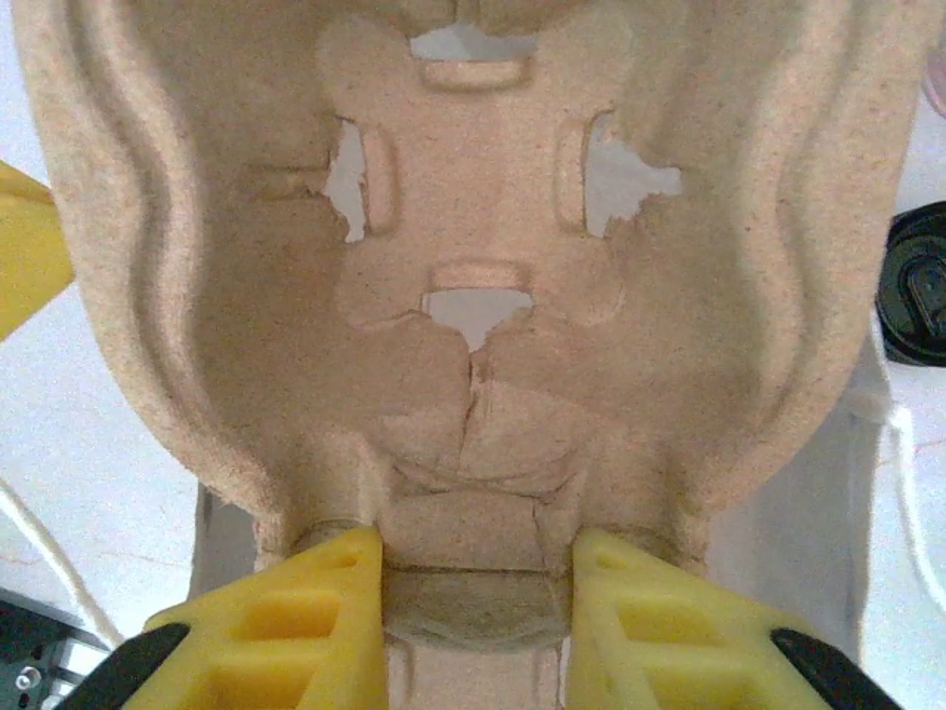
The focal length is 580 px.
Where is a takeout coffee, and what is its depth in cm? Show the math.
Position in the image: (920, 298)
Endpoints: (910, 210), (910, 364)
Size in pixels = 364 - 210 = 154 px
Actual size ~ 8.4 cm
Depth = focal length * actual size / size in pixels = 580 * 8.4 / 154 = 31.6 cm
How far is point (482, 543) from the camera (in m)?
0.09
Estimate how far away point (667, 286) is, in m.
0.09
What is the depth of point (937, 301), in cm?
32.7
